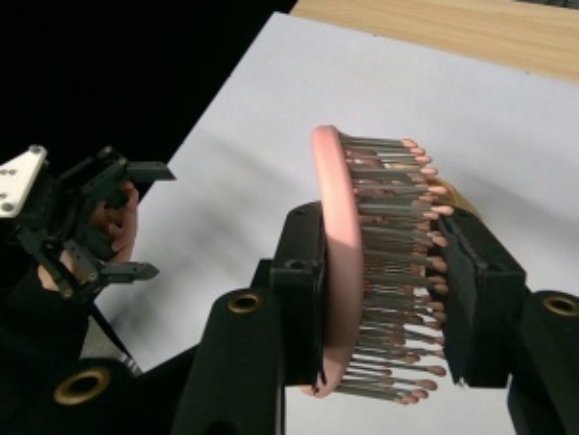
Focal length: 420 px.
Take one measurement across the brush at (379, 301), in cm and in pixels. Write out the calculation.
True size ≈ 6.9 cm
Edge pixels: (377, 396), (383, 139)
Size in pixels = √((383 − 377)² + (396 − 139)²) = 257 px
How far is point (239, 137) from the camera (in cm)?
57.1
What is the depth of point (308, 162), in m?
0.499
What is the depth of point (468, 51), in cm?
48.1
